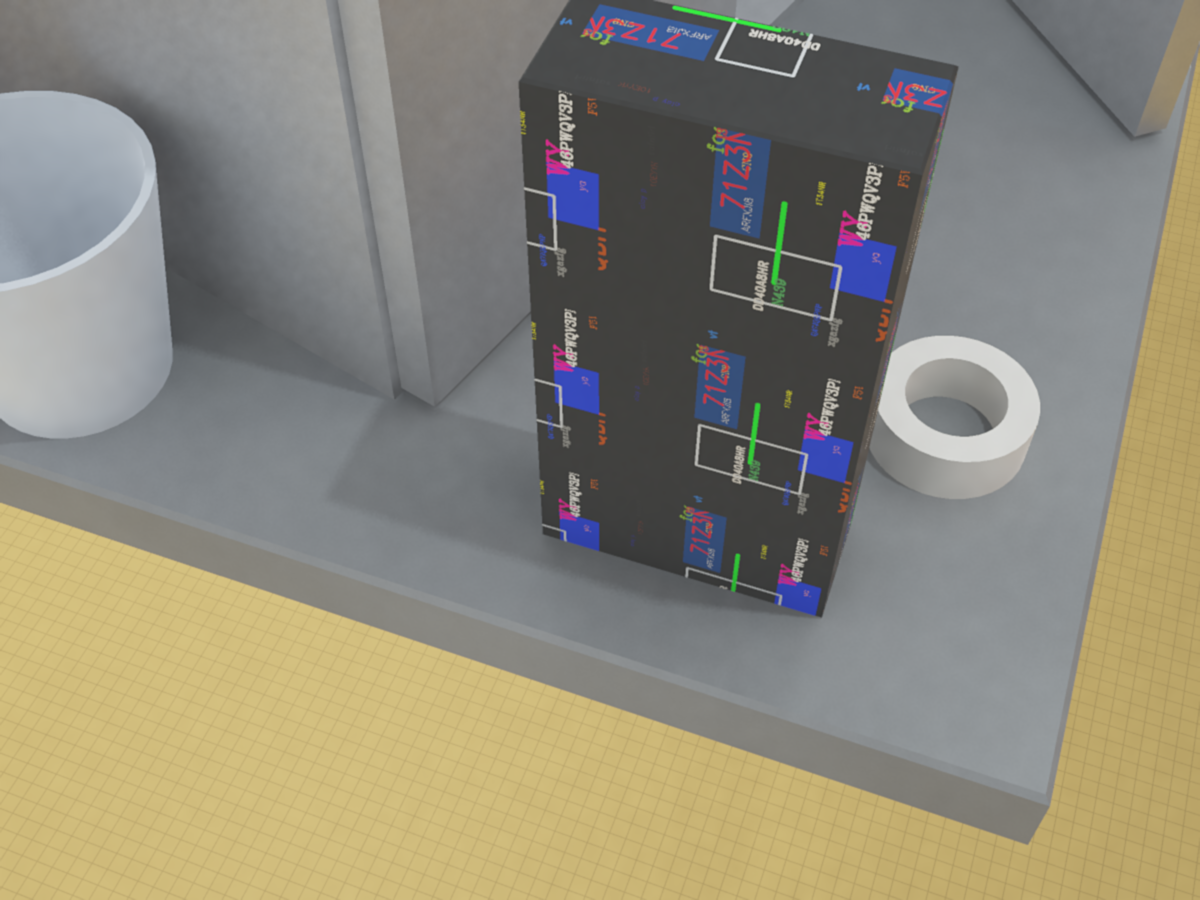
Operator: Less than 10 inches from the camera: is that where the point at column 510, row 154 is?
Robot: no
Operator: For the point at column 389, row 247 and the box @ column 717, row 282, which is farther from the camera?
Robot: The point at column 389, row 247, it's more distant.
Operator: Distance of the point at column 781, row 481 from the lens?
Robot: Looks like 15.2 inches.
